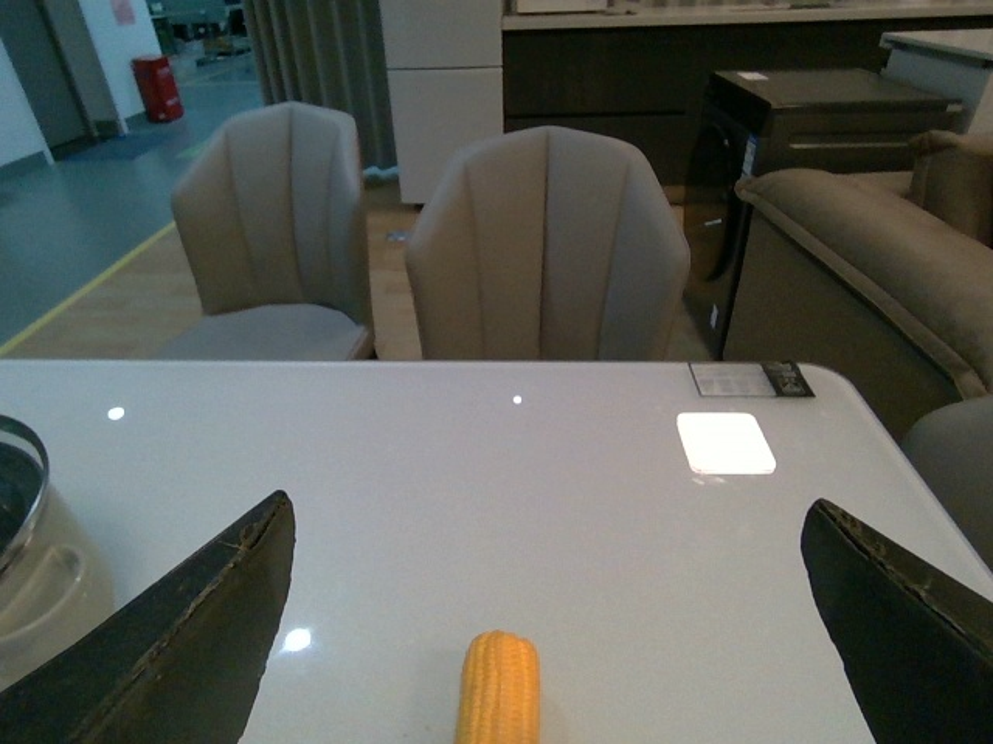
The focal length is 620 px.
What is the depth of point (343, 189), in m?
1.162
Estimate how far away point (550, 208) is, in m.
1.003
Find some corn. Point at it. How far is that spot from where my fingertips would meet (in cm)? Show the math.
Where the fingertips would meet: at (545, 518), depth ≈ 10.0 cm
Corn: at (497, 685), depth ≈ 37.5 cm
Forward = object depth - fingertip depth = 37.5 - 10.0 = 27.5 cm
Right of the fingertips ≈ -0.8 cm
Down from the fingertips ≈ 16.5 cm
Total distance = √(forward² + right² + down²) = √(27.5² + (-0.8)² + 16.5²) = 32.1 cm
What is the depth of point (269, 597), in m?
0.089
